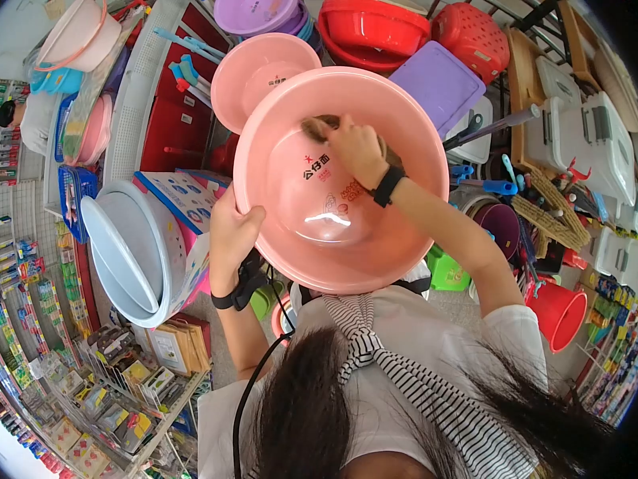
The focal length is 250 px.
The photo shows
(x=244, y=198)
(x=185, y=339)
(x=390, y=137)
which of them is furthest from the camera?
(x=185, y=339)

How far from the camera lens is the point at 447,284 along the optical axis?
1.218 m

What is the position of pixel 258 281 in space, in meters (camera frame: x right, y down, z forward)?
(-0.082, 0.057, 0.322)

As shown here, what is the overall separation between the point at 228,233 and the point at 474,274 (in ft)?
1.058

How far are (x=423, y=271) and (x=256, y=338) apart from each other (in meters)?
0.327

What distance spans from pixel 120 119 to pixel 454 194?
132.7 centimetres

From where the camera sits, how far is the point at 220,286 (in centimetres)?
28.3

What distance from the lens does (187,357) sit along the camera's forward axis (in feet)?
4.270

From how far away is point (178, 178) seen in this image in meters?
0.744

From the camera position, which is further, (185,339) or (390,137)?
(185,339)

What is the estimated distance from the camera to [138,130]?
675 mm

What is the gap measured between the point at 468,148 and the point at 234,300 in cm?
102.7

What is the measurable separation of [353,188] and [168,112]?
92.2 cm

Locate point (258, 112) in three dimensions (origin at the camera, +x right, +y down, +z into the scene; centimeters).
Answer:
(-7.7, -16.6, 28.3)

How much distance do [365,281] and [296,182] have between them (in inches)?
8.43

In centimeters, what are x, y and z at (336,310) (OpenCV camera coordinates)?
(2.5, 9.4, 31.6)

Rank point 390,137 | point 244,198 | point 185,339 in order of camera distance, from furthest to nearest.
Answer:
1. point 185,339
2. point 390,137
3. point 244,198

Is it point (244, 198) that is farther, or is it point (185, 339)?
point (185, 339)

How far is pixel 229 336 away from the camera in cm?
32.3

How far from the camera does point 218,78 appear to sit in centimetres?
58.3

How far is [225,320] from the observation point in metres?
0.312

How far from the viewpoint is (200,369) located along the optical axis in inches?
53.92
